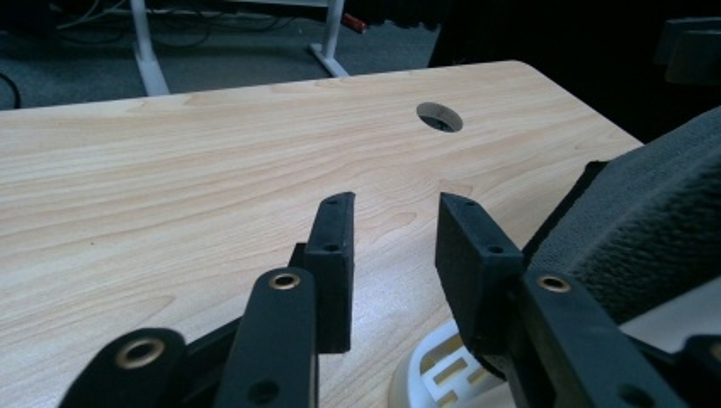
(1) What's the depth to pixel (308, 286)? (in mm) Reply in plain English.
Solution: The image puts pixel (308, 286) at a depth of 68 mm.
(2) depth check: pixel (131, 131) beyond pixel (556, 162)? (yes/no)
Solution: No.
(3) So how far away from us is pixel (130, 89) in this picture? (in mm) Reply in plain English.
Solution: The camera is separated from pixel (130, 89) by 1249 mm.
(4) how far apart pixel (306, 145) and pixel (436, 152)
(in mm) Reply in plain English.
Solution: Straight-line distance, pixel (306, 145) to pixel (436, 152): 116 mm.
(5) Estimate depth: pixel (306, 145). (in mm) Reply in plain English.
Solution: The depth of pixel (306, 145) is 293 mm.
